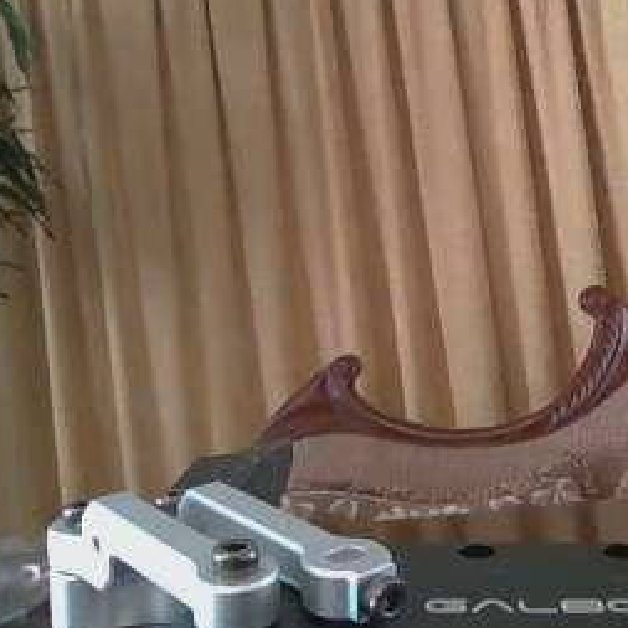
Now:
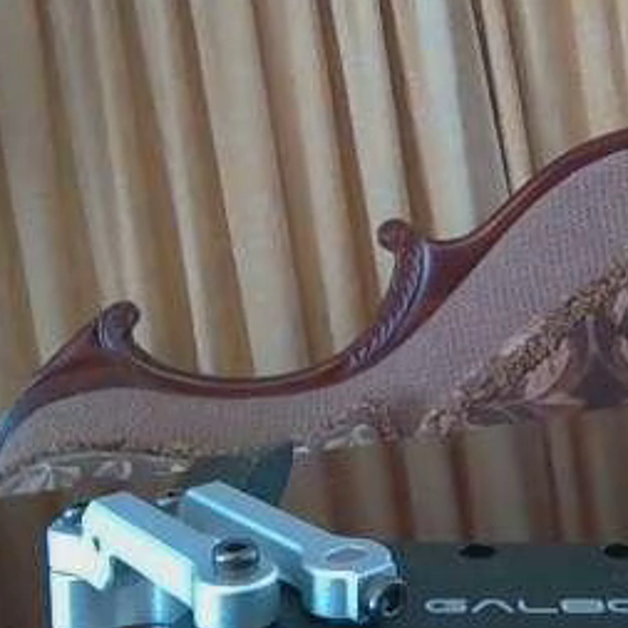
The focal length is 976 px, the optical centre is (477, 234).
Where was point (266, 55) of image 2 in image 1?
[473, 129]
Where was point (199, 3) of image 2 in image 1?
[413, 83]
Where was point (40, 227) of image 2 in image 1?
[270, 283]
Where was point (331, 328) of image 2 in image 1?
[529, 386]
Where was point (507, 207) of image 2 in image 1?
out of view
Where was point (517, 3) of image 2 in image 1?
out of view
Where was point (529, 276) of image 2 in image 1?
out of view
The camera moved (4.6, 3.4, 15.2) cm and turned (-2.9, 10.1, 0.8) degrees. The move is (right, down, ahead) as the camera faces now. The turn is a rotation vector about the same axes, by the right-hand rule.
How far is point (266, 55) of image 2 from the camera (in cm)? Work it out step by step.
In image 1: (473, 129)
Lens distortion: small
Corrected for the turn = (473, 129) rotated by (2.9, -10.1, -0.8) degrees = (296, 78)
Disparity in x = 296 - 266 = 30 px
Pixels from centre = 296 - 477 = -181 px
Depth = (focal length × move right - pixels from centre × move ahead) / disparity = (976 × 4.6 - (-181) × 15.2) / 30 = (4489.6 - (-2751.2)) / 30 = 7240.8 / 30 = 241.4 cm
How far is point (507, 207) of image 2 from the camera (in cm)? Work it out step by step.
In image 1: out of view, so can't triangulate
Estimated depth ≈ 190.1 cm
